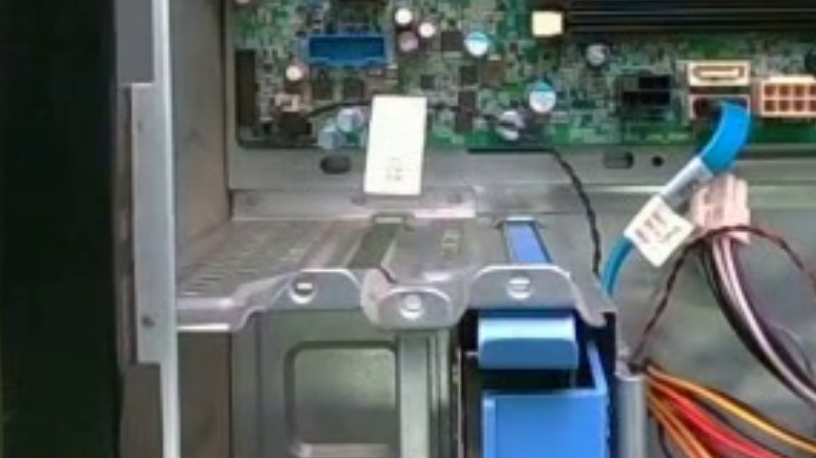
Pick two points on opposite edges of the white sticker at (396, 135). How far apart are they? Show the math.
Physical size ≈ 2.3 cm
Edge pixels: (392, 192), (400, 95)
Size in pixels = sqrt((400 - 392)^2 + (192 - 95)^2) = 97 px
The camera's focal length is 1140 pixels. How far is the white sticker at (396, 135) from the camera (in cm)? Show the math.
Depth = focal length * physical size / size in pixels = 1140 * 2.3 / 97 = 27.0 cm
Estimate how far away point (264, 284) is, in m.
0.20
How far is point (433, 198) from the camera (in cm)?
33.5
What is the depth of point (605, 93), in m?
0.33
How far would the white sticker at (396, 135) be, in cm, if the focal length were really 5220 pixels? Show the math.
Depth = focal length * physical size / size in pixels = 5220 * 2.3 / 97 = 123.8 cm
